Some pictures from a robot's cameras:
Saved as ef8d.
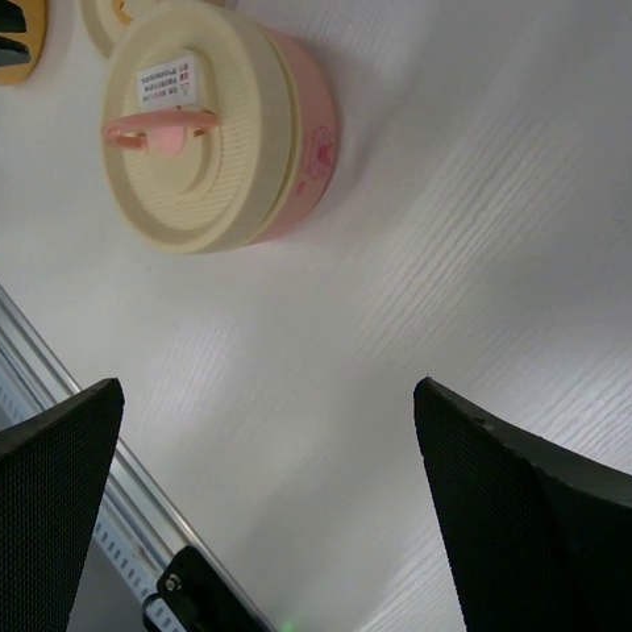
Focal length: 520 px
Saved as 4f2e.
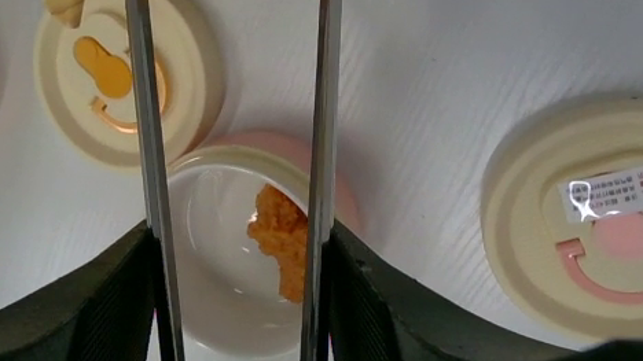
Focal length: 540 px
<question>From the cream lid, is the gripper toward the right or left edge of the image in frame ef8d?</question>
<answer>Right.</answer>
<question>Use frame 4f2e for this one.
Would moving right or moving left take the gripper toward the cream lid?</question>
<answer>Right.</answer>
